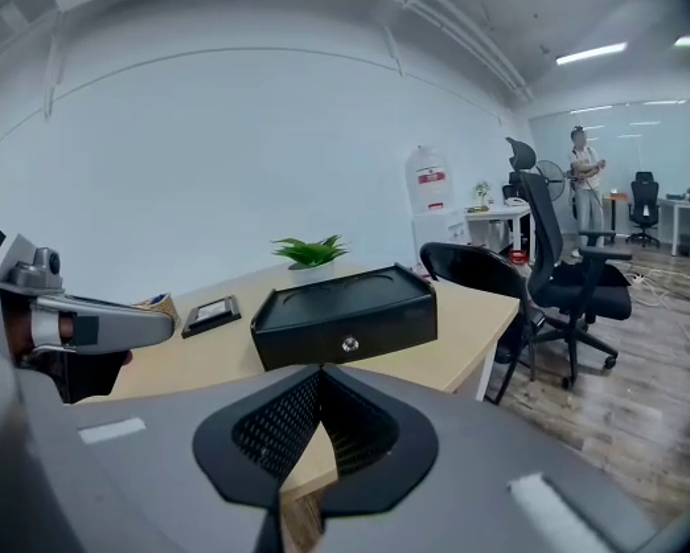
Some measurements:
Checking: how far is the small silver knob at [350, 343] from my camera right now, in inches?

9.6 inches.

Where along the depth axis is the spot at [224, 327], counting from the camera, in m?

0.404 meters.

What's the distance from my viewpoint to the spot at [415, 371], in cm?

22.0 centimeters.

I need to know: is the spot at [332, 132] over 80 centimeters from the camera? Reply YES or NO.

YES.

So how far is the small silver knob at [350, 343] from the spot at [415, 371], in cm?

8.5 centimeters.

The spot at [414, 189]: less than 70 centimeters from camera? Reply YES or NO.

NO.

